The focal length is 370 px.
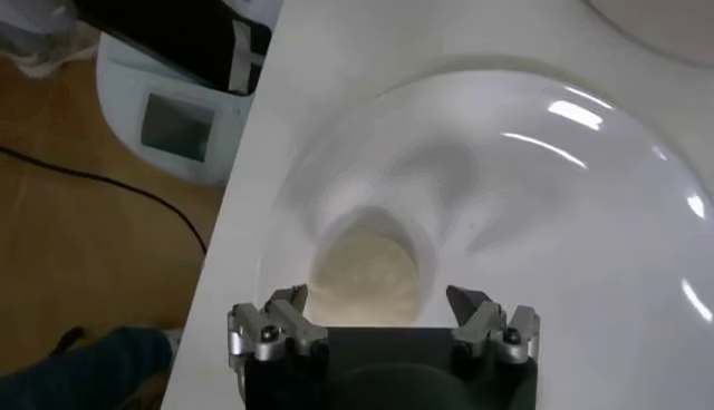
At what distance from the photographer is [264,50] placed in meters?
0.809

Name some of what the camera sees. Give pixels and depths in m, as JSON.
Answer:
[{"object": "plate", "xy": [536, 223], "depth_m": 0.265}, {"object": "baozi", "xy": [367, 277], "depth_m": 0.235}]

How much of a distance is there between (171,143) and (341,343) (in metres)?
0.843

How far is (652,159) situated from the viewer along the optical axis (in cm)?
24.2

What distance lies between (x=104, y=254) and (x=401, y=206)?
1.137m

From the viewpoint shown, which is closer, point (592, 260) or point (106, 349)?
point (592, 260)

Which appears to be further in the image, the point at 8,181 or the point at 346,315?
the point at 8,181

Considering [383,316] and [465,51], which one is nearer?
[383,316]

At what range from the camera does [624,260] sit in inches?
10.10

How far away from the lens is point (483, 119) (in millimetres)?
260

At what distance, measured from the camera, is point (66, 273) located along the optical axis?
1082 millimetres

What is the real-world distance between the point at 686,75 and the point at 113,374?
1.064 m

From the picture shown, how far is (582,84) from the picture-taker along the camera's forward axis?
273 mm

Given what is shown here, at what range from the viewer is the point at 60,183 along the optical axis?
109.8 centimetres

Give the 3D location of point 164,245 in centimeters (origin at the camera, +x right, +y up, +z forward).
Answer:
(-57.2, -11.4, 105.8)

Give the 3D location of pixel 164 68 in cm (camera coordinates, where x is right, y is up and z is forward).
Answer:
(-45.2, 31.8, 83.4)

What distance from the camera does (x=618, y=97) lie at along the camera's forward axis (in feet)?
0.886

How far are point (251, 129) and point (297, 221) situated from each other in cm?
8.8
